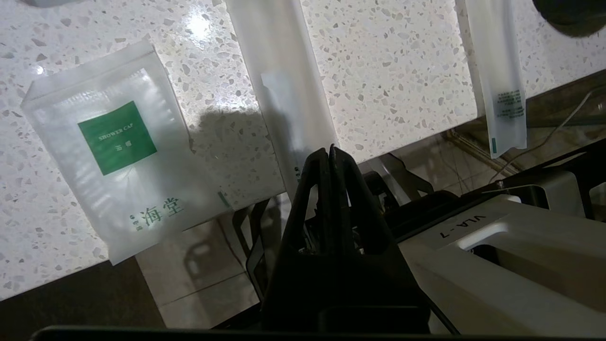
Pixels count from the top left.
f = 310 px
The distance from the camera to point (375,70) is 188 millimeters.
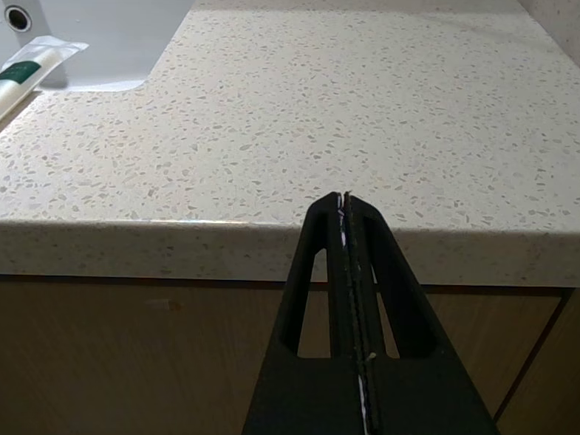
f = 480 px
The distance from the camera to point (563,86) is 316 millimeters.
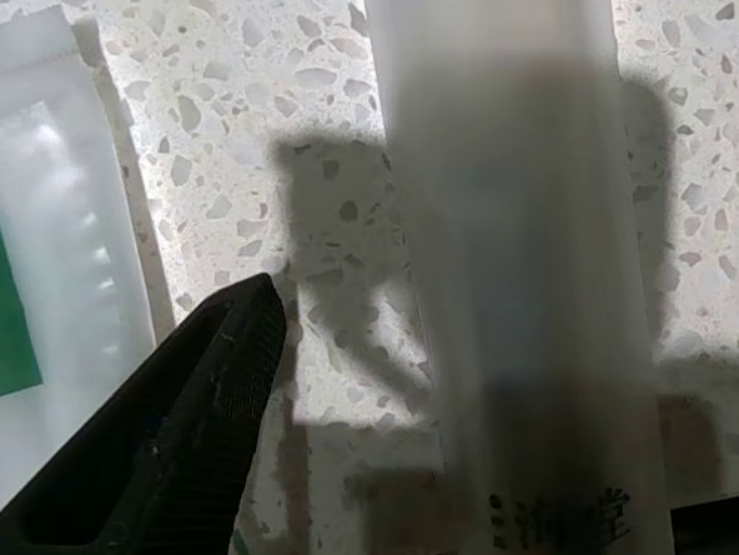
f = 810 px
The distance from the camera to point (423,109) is 129 millimeters.
